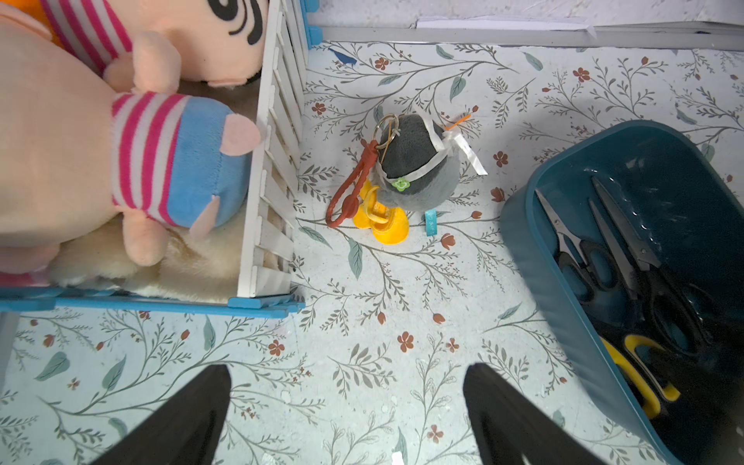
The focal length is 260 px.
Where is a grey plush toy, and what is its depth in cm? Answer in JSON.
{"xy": [412, 150], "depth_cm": 20.4}
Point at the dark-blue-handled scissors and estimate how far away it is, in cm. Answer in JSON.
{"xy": [582, 267], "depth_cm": 25.4}
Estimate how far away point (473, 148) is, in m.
0.28
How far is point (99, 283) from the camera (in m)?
0.18
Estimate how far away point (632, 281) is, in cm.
24.8
